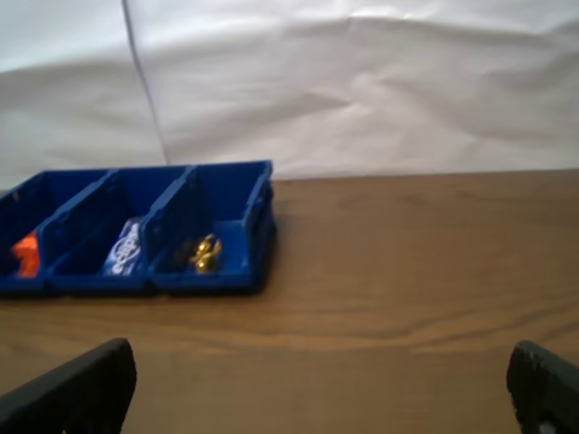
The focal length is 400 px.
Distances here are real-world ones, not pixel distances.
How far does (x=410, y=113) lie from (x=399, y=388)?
0.399 m

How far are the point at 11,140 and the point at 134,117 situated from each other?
22.1 cm

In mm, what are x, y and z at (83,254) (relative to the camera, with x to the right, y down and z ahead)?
(-216, 40, 436)

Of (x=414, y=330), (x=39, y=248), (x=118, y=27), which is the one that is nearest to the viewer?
(x=414, y=330)

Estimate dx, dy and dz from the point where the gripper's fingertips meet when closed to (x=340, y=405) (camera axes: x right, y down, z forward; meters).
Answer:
(0.027, 0.101, 0.174)

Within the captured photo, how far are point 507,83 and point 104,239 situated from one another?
0.551 m

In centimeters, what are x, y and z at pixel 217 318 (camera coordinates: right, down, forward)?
(-6.5, 9.4, 36.9)

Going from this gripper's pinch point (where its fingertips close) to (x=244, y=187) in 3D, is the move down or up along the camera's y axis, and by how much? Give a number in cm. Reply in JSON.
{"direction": "up", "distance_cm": 6.8}

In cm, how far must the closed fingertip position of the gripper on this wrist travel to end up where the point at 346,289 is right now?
29.0

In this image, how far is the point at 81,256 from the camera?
432 mm

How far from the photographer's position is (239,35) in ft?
1.760

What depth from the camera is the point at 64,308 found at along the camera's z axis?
41.1cm

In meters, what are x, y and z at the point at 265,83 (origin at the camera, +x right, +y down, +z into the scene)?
(-0.032, -0.188, 0.563)

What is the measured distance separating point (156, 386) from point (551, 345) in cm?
31.0

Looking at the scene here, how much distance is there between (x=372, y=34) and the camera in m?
0.511

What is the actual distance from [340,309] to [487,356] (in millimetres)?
128

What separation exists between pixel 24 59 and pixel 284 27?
0.384m

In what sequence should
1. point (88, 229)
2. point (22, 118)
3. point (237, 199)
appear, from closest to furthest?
point (88, 229) < point (237, 199) < point (22, 118)

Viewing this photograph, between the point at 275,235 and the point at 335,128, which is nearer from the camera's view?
the point at 275,235

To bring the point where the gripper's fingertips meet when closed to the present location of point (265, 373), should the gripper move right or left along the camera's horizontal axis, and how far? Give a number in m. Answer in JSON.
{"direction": "left", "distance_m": 0.027}

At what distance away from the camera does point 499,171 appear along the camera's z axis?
1.897 feet

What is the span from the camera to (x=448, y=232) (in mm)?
449

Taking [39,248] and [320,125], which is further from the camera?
[320,125]

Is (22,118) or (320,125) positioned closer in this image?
(320,125)

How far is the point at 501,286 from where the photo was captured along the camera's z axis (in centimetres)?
35.7

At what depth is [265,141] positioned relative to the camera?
1.986ft

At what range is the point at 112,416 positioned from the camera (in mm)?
91
